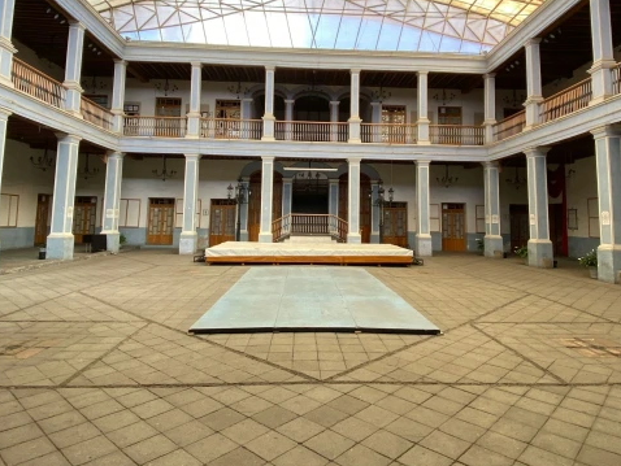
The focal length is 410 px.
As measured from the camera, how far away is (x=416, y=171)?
1826cm

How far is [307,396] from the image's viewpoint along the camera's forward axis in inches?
141

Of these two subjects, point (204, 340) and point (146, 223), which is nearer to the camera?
point (204, 340)

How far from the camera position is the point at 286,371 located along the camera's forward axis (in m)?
4.11

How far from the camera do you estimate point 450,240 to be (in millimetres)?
19028

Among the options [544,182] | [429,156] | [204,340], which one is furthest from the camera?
[429,156]

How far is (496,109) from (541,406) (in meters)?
18.2

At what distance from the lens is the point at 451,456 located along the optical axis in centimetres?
280

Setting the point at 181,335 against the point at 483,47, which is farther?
the point at 483,47

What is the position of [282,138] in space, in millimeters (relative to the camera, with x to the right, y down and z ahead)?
(-1279, -4370, 18127)

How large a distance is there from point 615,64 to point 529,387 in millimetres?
10270

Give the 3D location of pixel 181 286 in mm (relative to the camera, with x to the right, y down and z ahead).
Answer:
(-2734, 1065, 8737)

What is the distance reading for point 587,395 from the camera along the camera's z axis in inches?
150

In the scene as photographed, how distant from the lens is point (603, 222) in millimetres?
10884

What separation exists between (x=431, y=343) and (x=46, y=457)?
3.96 meters

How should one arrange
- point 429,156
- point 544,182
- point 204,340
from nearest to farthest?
point 204,340, point 544,182, point 429,156

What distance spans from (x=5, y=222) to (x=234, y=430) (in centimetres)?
1639

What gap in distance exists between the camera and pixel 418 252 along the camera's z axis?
16.3 m

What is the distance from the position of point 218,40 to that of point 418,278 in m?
14.6

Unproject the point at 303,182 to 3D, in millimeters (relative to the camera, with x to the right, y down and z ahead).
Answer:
(-367, -2554, 19648)

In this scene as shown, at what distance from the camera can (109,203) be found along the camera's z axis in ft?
51.0

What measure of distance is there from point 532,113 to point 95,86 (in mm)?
18054

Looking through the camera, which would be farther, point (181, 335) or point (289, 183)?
point (289, 183)
